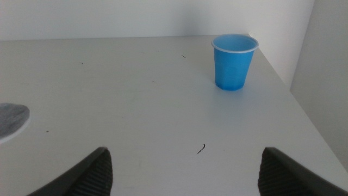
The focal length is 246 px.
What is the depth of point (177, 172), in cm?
28.6
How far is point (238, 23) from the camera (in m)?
0.63
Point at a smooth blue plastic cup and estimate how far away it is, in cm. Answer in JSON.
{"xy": [234, 61], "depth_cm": 37.9}
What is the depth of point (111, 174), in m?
0.12
